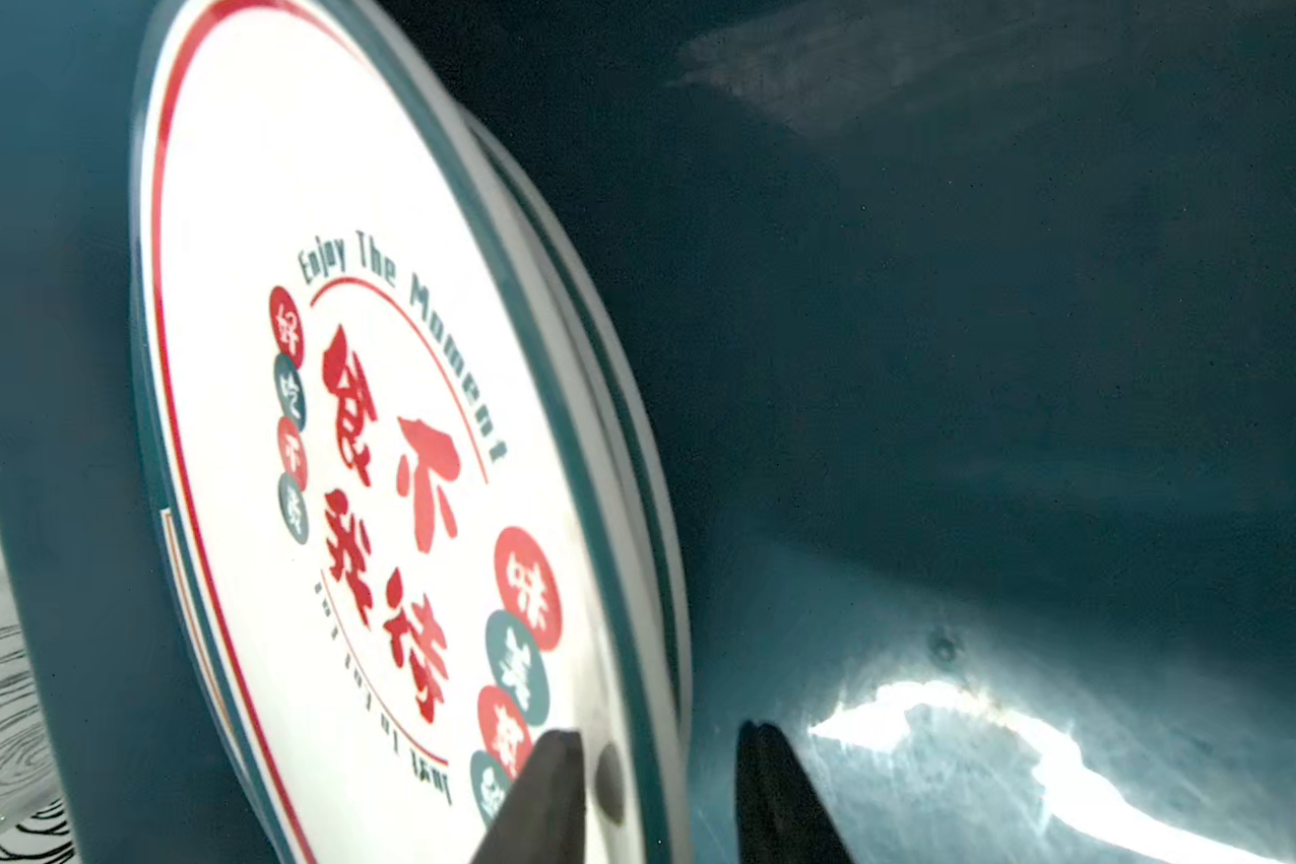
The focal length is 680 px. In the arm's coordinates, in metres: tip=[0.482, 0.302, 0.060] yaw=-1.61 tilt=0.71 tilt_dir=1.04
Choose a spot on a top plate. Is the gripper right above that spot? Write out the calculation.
Top plate: pixel (355, 451)
Spot straight below the gripper: (777, 633)
Error right in the image ~ -0.086 m
Error up in the image ~ 0.026 m
Image right, in the arm's axes = (cos(yaw), sin(yaw)) = (cos(-1.61), sin(-1.61)) = (-0.039, -0.999)
Image up, in the arm's axes = (-sin(yaw), cos(yaw)) = (0.999, -0.039)
Move = error right * image right + error up * image up = -0.086 * (-0.039, -0.999) + 0.026 * (0.999, -0.039) = (0.029, 0.085) m
New position = tip + move = (0.482, 0.302) + (0.029, 0.085) = (0.511, 0.387) m
Length of the move = sqrt(0.029**2 + 0.085**2) = 0.090 m
Lined up (within 0.02 m)? 0.090 >= 0.02, so no
